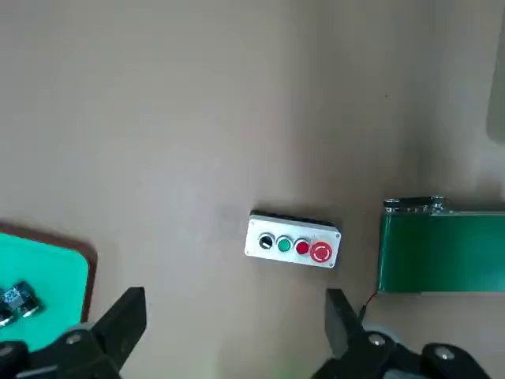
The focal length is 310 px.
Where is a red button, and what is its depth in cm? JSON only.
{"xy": [321, 252], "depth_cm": 54.2}
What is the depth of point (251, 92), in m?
0.574
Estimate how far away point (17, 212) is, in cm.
62.2
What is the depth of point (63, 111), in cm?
58.2
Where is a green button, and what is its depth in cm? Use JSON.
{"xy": [285, 245], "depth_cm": 55.2}
